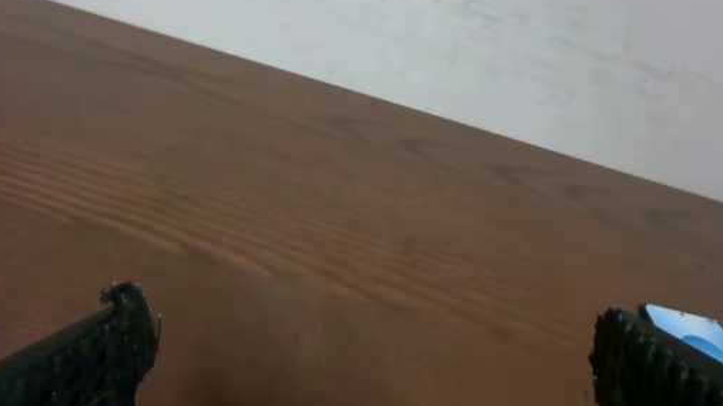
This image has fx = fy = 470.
Question: Would the hand remain short of the phone following a 9.8 centimeters forward move along its axis?
Answer: yes

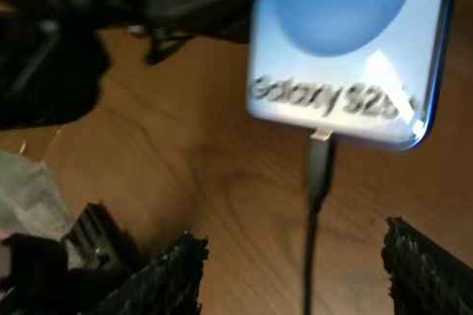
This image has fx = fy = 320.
Question: Would the hand remain short of the phone near <349, 22> following a 7 centimeters forward move along its axis?
Answer: no

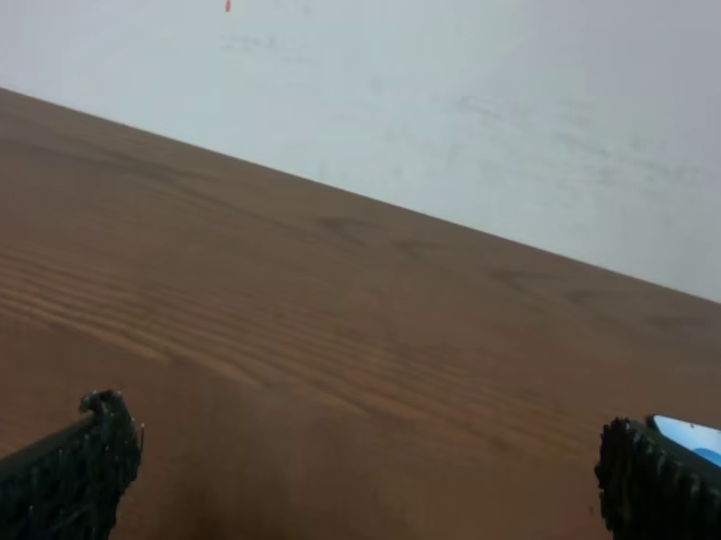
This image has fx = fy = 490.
Question: Would the hand remain short of the phone following a 9 centimeters forward move along its axis?
Answer: yes

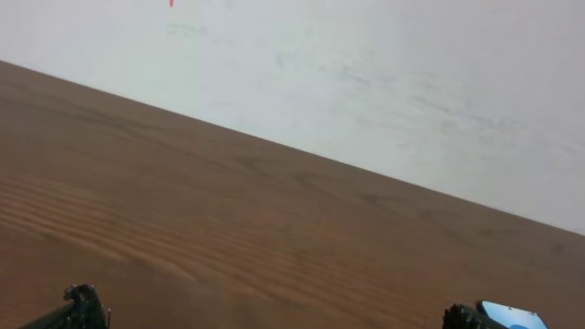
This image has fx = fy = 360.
Question: Would the hand remain short of the phone following a 10 centimeters forward move along its axis?
Answer: yes

